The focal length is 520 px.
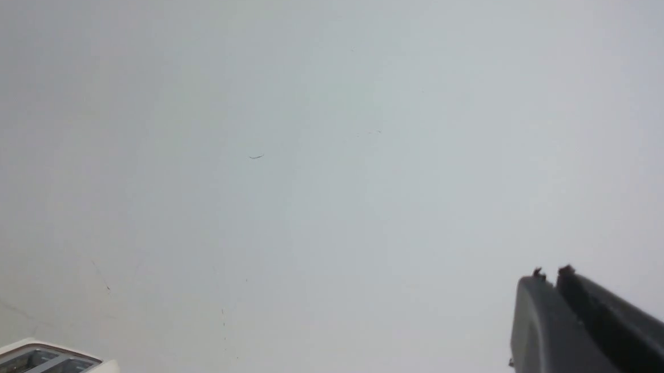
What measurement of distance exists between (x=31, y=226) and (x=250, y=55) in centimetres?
46.3

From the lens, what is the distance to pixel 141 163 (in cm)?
86.0

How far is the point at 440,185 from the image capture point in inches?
31.67

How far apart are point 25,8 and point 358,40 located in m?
0.556

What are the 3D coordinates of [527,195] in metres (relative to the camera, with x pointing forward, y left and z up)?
(0.786, -0.299, -0.014)

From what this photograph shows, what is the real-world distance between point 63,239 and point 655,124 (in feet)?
3.117

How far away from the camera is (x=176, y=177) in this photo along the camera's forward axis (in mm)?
853

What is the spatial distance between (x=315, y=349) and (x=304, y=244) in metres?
0.165

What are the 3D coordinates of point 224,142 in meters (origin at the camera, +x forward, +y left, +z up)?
(0.846, 0.174, 0.072)

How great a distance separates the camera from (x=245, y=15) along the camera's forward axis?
0.845 meters

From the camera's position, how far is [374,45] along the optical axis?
82.2 cm

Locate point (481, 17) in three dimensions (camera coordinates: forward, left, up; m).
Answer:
(0.800, -0.232, 0.262)

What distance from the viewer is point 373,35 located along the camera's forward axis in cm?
82.2

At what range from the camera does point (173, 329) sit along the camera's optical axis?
33.19 inches

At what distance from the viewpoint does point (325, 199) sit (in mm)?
825

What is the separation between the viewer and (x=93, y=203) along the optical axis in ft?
2.845

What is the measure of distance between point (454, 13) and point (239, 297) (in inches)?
22.14

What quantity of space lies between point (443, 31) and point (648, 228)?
430 millimetres
